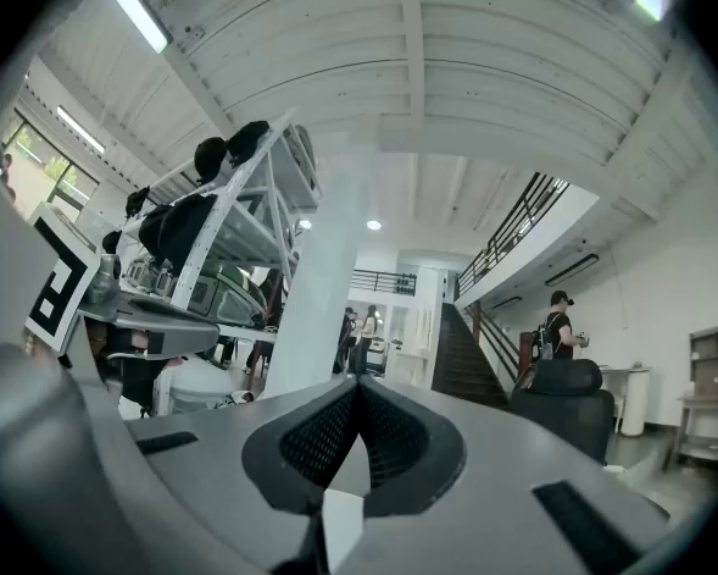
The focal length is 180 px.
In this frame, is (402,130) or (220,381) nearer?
(220,381)

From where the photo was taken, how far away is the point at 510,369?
8.094ft

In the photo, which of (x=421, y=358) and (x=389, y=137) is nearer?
(x=389, y=137)

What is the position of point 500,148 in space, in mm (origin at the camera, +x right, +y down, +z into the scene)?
(1144, -1127, 1051)

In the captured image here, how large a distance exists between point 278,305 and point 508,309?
5174 millimetres

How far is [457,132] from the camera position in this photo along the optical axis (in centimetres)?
107.7

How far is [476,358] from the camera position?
317.3 cm

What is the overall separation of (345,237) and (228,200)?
0.519 m

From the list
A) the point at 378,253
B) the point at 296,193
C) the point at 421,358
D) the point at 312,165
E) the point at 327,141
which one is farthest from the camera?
the point at 378,253

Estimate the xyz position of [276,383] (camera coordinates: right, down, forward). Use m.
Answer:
(-0.350, 0.408, 0.687)

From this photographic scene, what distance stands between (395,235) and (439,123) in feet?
16.508

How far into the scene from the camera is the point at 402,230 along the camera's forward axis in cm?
590.0

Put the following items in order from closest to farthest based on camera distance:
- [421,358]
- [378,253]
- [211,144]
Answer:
[211,144], [421,358], [378,253]

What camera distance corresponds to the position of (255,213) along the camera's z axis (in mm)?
674

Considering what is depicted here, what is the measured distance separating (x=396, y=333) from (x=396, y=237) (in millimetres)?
3183

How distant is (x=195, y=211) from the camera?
0.408 meters

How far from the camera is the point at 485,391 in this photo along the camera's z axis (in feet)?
8.029

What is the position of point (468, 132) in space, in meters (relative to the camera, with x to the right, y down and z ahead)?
(0.865, -1.223, 1.063)

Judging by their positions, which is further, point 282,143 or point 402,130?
point 402,130

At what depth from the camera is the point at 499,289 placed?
138.80 inches

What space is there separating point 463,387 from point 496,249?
3.059 meters

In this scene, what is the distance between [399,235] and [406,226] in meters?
0.377

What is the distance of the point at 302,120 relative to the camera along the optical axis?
4.512ft
